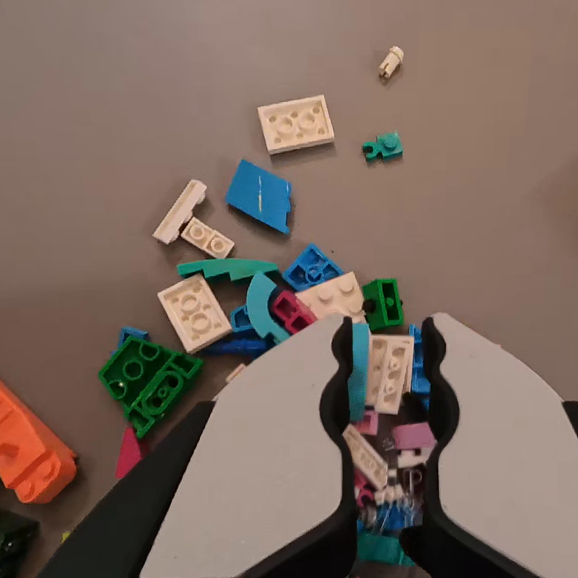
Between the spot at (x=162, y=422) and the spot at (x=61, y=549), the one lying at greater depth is the spot at (x=162, y=422).
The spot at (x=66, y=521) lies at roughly 17 centimetres from the camera.
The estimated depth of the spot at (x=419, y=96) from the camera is 19 centimetres.
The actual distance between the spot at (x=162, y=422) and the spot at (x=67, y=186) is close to 9 centimetres.
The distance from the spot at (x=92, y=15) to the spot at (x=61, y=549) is 19 centimetres.
